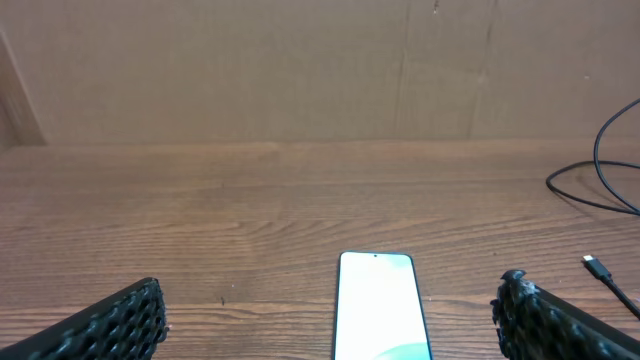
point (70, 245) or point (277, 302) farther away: Point (70, 245).
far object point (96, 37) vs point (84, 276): Point (96, 37).
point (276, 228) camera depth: 39 centimetres.
